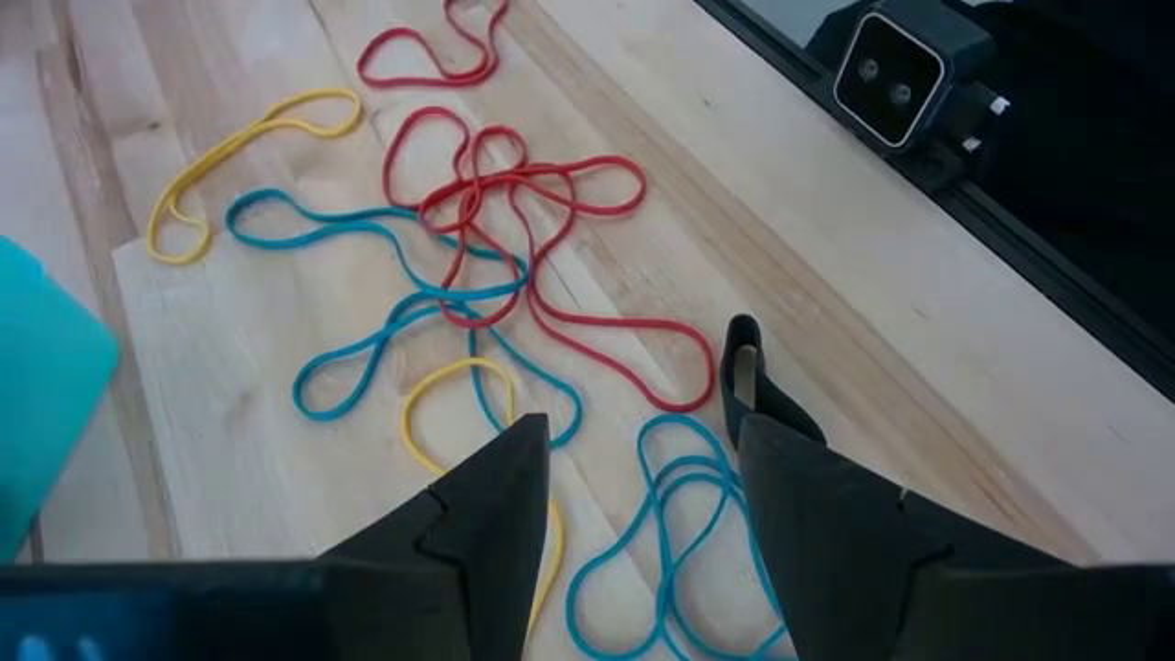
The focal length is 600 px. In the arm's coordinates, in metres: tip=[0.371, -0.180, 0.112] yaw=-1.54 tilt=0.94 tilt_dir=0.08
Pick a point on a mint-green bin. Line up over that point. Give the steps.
Mint-green bin: at (59, 347)
Where the gripper would land: (645, 564)
Error right in the image ≈ -0.209 m
Error up in the image ≈ 0.070 m
Image right, in the arm's axes = (cos(yaw), sin(yaw)) = (cos(-1.54), sin(-1.54)) = (0.031, -1.000)
Image up, in the arm's axes = (-sin(yaw), cos(yaw)) = (1.000, 0.031)
Move = error right * image right + error up * image up = -0.209 * (0.031, -1.000) + 0.070 * (1.000, 0.031) = (0.064, 0.211) m
Goal = tip + move = (0.371, -0.180) + (0.064, 0.211) = (0.435, 0.031) m
Length of the move = sqrt(0.064^2 + 0.211^2) = 0.220 m
Lined up to begin with (within 0.02 m)? 0.220 >= 0.02, so no
